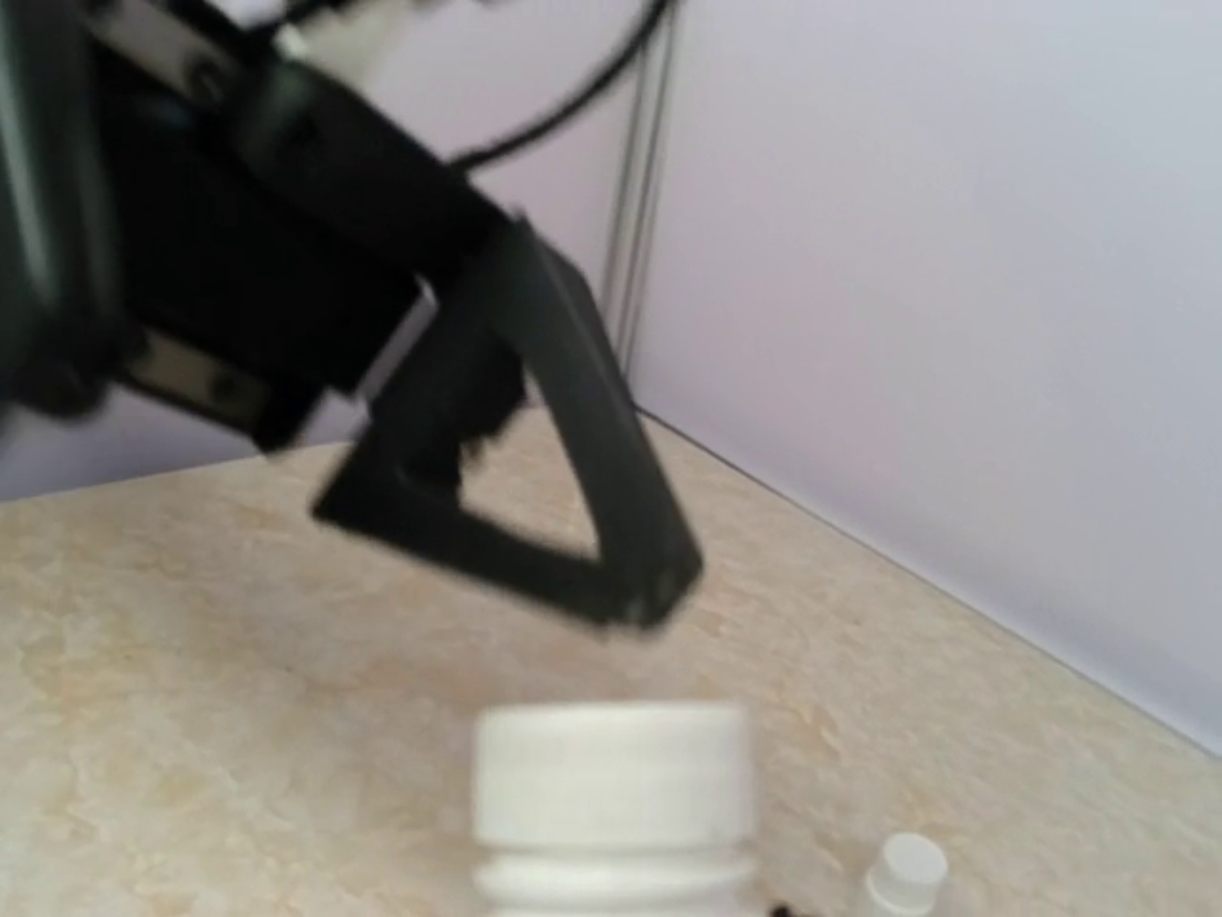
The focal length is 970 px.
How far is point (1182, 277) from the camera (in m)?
0.569
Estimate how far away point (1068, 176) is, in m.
0.618
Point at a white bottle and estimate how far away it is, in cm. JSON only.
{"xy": [613, 807], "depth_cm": 7.4}
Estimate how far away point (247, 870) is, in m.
0.396
